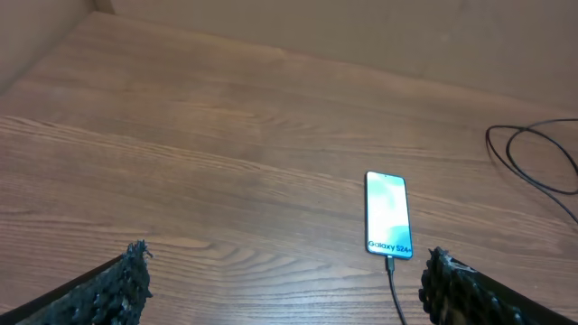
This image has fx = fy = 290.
What's the distance from my viewpoint to the spot at pixel (179, 174)?
approx. 50 cm
For the spot at pixel (545, 40) and the spot at pixel (278, 214), whose distance to the camera is larger?
the spot at pixel (545, 40)
what depth is the spot at pixel (224, 117) at
approx. 59 cm
From this vantage point, how far off is the spot at pixel (57, 199)?
approx. 45 cm
Does the spot at pixel (554, 120) appear closer to the camera than the spot at pixel (185, 265) in this picture? Reply YES or NO.
NO
Q: distance between the spot at pixel (57, 199) and the spot at pixel (224, 117)?
approx. 31 cm
